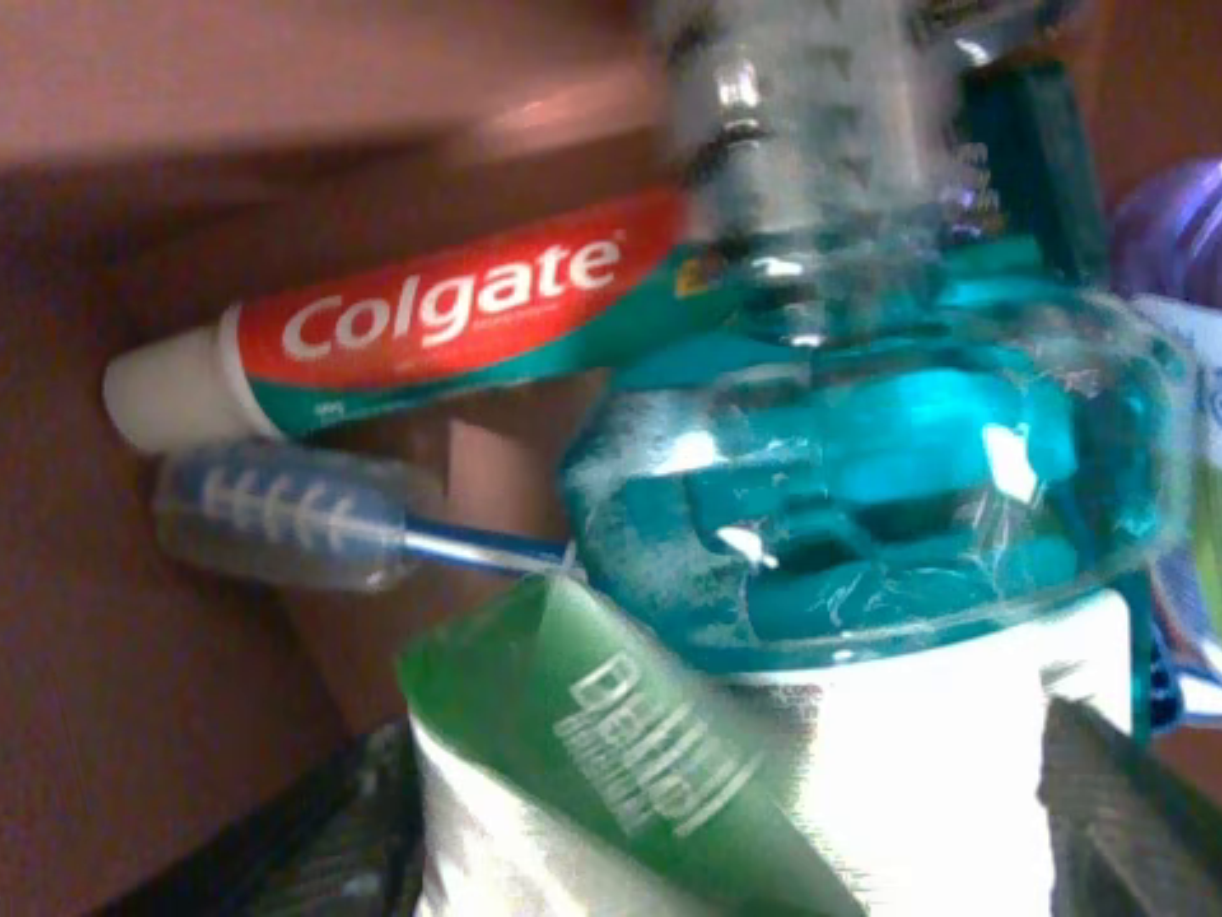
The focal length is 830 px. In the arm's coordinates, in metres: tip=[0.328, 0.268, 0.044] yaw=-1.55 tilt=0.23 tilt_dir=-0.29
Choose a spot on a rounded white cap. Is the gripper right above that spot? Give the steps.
Rounded white cap: pixel (166, 385)
Spot straight below the gripper: (698, 759)
Gap right in the image ≈ -0.072 m
Gap up in the image ≈ 0.040 m
Image right, in the arm's axes = (cos(yaw), sin(yaw)) = (cos(-1.55), sin(-1.55)) = (0.021, -1.000)
Image up, in the arm's axes = (-sin(yaw), cos(yaw)) = (1.000, 0.021)
Move = gap right × image right + gap up × image up = -0.072 × (0.021, -1.000) + 0.040 × (1.000, 0.021) = (0.038, 0.073) m
Goal = tip + move = (0.328, 0.268) + (0.038, 0.073) = (0.366, 0.341) m
Distance to move = √(0.038² + 0.073²) = 0.082 m
Lined up (within 0.02 m)? 0.082 ≥ 0.02, so no
